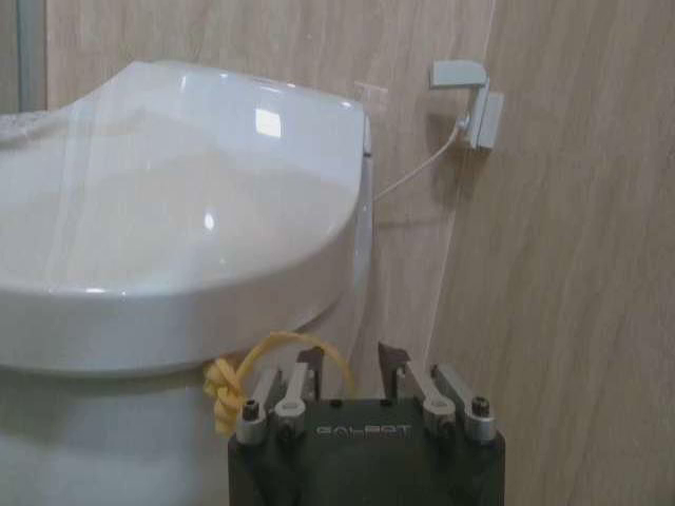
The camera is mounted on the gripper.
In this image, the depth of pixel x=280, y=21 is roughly 78 centimetres.
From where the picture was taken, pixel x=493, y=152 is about 70 centimetres away.
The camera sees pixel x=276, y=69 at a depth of 81 centimetres.
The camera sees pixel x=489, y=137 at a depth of 72 centimetres.
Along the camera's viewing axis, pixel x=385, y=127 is 82 centimetres out.
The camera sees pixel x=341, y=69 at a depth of 81 centimetres.
